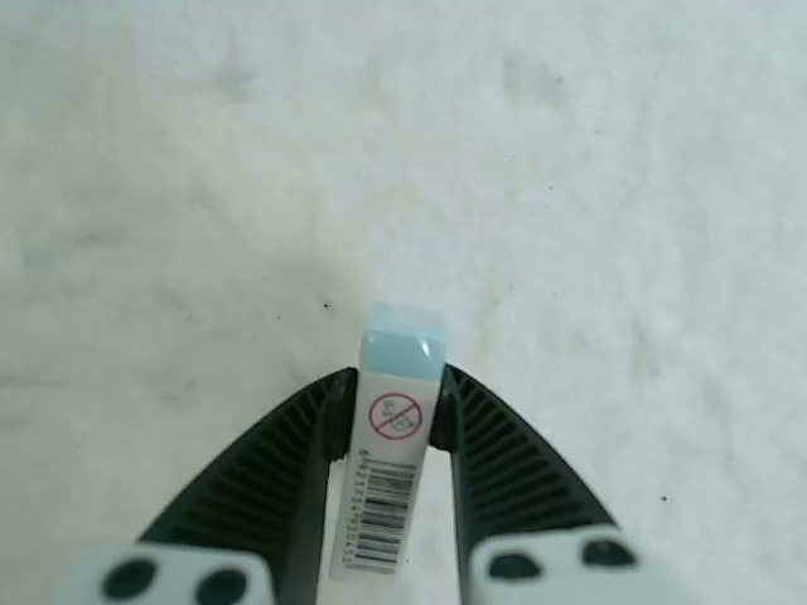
The barcode @ <391, 482> is roughly 10 mm across.
The camera is separated from the barcode @ <391, 482> by 129 mm.
